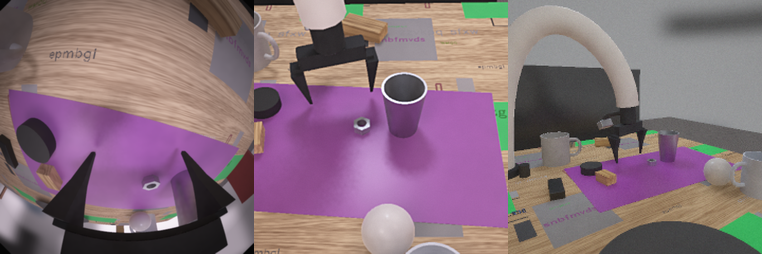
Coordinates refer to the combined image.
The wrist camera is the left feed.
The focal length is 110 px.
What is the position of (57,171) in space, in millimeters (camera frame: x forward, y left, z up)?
(145, 119, -76)

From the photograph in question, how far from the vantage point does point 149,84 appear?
91 mm

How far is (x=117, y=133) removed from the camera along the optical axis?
114mm

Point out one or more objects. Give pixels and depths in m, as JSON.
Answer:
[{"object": "cup", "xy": [184, 197], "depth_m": 0.116}, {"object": "block", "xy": [49, 176], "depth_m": 0.121}, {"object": "cap", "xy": [36, 140], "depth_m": 0.090}, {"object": "nut", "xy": [150, 180], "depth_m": 0.145}, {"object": "ball", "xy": [140, 221], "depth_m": 0.207}]

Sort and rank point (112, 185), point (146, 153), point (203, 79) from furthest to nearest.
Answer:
point (112, 185) → point (146, 153) → point (203, 79)

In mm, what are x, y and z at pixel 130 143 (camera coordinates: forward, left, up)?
(121, -4, -20)

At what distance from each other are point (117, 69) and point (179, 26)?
0.256 feet

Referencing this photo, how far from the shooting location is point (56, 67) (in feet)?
0.25

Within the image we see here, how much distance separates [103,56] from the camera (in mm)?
77

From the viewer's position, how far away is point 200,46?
70 millimetres

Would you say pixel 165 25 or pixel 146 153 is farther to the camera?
pixel 146 153

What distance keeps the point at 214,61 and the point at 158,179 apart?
0.600ft

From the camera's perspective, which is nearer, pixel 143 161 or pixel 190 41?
pixel 190 41

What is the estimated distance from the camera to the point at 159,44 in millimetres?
73

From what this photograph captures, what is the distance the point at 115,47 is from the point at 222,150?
0.775ft

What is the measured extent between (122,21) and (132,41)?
0.02 meters

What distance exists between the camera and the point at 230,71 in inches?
3.12

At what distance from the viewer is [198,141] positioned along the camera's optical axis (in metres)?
0.13
